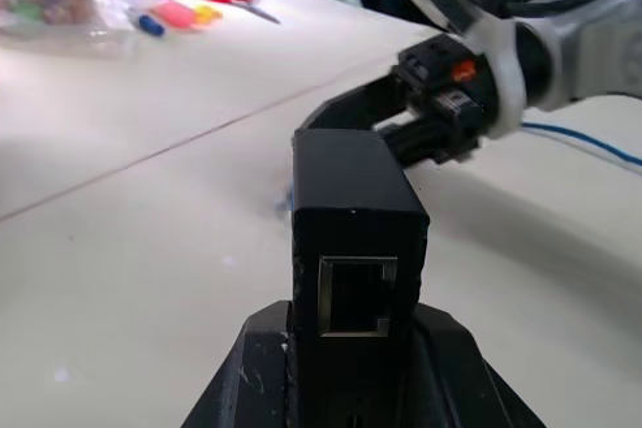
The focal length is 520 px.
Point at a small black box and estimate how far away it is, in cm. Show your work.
Position in the image: (356, 299)
Edge pixels: (293, 307), (413, 307)
Size in the image = 413 - 293 = 120 px
Physical size ≈ 1.9 cm
Depth = focal length · physical size / size in the image = 520 · 1.9 / 120 = 8.2 cm
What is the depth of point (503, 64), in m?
0.26
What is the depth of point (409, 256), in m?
0.08
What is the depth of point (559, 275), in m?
0.28
